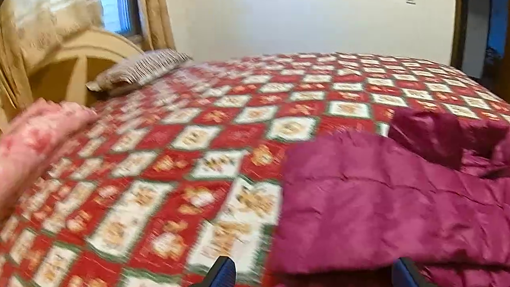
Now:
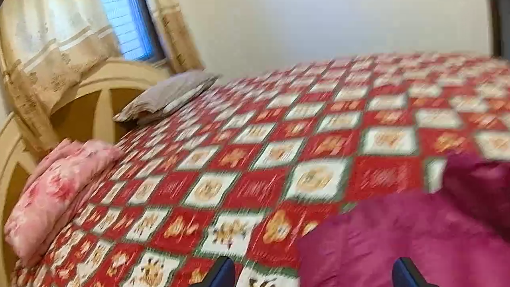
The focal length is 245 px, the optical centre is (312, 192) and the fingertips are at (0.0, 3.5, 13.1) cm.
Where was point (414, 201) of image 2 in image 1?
[369, 134]
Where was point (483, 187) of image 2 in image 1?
[419, 129]
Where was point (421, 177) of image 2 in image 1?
[374, 130]
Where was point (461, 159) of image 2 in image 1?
[403, 111]
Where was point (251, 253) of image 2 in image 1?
[241, 172]
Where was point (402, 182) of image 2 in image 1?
[360, 131]
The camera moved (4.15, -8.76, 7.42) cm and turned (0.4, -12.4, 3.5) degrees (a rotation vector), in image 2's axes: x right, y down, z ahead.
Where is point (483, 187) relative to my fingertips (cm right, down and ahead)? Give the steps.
Match in image 1: (419, 129)
Lens distortion: too large to triangulate
Depth by eye ≈ 18.1 cm
Right of the camera ≈ 15.3 cm
Down from the camera ≈ -0.5 cm
Offset = (right, down, depth) − fingertips = (15.3, -0.5, 18.1) − (0.0, 3.5, 13.1) = (15.3, -4.0, 5.0) cm
Between the fingers? no
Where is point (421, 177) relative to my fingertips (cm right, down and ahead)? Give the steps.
Match in image 1: (374, 130)
Lens distortion: small
Corrected for the turn = (374, 130) rotated by (-0.4, 12.4, -3.5) degrees = (430, 121)
Shift in y = 121 − 177 = -56 px
Pixels from centre = 121 − 192 = -71 px
Depth = (focal length × move down − pixels from centre × move ahead) ÷ shift = (245 × (-8.76) − (-71) × 7.42) ÷ (-56) = (-2146.2 − (-526.82)) ÷ (-56) = -1619.38 ÷ (-56) = 28.9 cm
Right of the camera ≈ 13.8 cm
Down from the camera ≈ -1.9 cm
Offset = (right, down, depth) − fingertips = (13.8, -1.9, 28.9) − (0.0, 3.5, 13.1) = (13.8, -5.4, 15.8) cm
Between the fingers? no
